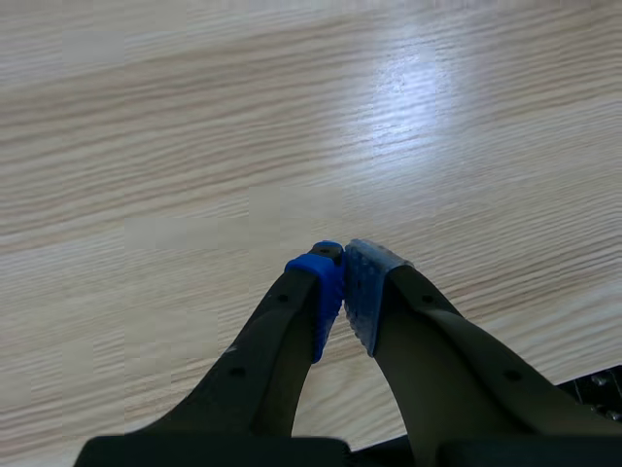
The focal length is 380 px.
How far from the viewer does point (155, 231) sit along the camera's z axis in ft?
0.563

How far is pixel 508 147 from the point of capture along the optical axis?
7.21 inches

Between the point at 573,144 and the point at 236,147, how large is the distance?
163mm

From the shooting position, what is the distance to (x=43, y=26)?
0.614ft

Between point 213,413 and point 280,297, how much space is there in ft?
0.126

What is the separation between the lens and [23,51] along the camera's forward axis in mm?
185

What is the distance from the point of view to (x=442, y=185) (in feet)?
0.588

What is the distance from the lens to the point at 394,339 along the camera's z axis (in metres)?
0.099

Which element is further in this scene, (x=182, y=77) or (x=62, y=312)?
(x=182, y=77)

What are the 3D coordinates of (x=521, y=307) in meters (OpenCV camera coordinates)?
(0.093, 0.030, 0.171)

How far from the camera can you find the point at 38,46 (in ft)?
0.608

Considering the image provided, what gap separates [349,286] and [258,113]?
0.103m

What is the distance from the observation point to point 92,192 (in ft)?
0.571

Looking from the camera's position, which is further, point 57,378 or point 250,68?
point 250,68

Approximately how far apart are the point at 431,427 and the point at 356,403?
83mm

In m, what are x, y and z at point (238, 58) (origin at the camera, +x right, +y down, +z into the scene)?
(-0.037, -0.090, 0.188)

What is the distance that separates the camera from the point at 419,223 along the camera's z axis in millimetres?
176

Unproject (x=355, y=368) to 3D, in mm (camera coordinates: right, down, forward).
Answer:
(18, 55, 164)

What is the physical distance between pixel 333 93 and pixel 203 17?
0.077 metres

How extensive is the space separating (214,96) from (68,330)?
0.408ft
